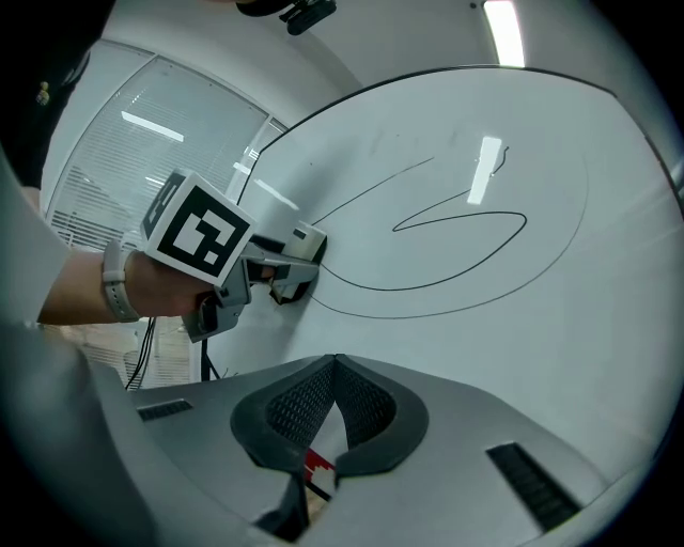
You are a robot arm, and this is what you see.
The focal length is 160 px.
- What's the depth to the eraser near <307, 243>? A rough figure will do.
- 0.22m.
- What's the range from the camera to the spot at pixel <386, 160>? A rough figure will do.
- 0.21m.
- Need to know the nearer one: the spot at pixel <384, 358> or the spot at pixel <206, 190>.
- The spot at pixel <206, 190>.
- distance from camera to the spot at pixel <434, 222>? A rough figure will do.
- 0.16m.
